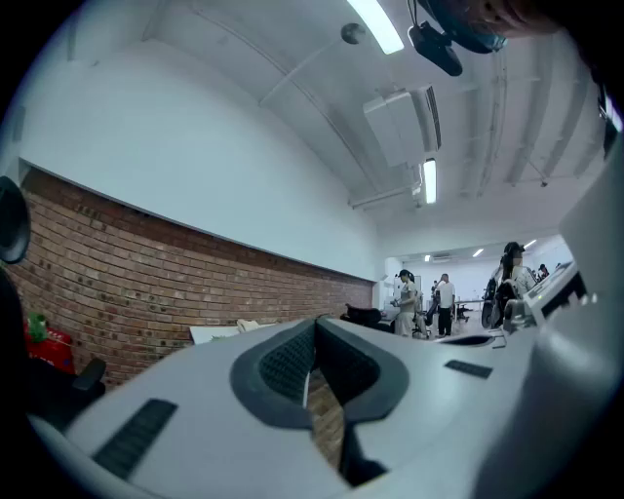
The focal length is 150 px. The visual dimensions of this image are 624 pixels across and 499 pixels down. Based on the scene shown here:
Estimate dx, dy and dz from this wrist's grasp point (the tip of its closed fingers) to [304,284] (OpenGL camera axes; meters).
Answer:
(-0.102, -0.374, -1.607)

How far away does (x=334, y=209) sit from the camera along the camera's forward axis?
7.271 ft

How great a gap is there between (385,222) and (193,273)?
163.44 inches

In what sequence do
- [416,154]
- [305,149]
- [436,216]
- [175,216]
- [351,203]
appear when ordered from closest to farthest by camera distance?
[175,216] < [416,154] < [305,149] < [351,203] < [436,216]

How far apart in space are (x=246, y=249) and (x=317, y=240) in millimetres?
853

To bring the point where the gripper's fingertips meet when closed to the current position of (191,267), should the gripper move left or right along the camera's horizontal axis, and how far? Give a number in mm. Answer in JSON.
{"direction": "left", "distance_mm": 859}

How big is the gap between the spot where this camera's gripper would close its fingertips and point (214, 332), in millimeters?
1096

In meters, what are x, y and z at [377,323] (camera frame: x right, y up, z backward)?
(0.539, -0.621, -1.086)

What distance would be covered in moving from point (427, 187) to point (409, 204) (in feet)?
3.855

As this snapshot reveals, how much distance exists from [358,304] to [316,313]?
4.396ft

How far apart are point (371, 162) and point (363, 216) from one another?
4.045 feet

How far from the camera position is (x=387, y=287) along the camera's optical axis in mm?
3970

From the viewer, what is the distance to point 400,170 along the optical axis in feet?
7.316

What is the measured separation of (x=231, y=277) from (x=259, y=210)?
60.9cm

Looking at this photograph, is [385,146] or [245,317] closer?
[245,317]

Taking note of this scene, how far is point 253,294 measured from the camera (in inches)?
47.45

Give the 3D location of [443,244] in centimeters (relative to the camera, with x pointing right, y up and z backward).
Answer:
(306.1, 9.4, -279.8)

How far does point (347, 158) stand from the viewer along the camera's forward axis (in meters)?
2.085

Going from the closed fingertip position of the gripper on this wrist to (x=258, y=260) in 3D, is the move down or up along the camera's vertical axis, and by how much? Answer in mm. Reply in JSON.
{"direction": "down", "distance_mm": 62}

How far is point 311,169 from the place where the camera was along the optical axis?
1.880 meters

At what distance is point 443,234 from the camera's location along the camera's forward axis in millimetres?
2835

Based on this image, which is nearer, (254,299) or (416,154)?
(254,299)

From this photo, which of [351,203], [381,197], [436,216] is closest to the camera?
[381,197]

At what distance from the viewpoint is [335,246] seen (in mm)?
2095

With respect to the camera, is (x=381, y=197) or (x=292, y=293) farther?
(x=381, y=197)

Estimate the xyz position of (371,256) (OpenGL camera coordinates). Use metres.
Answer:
(1.374, -0.201, -3.272)

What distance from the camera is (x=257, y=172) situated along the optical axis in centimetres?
122.0
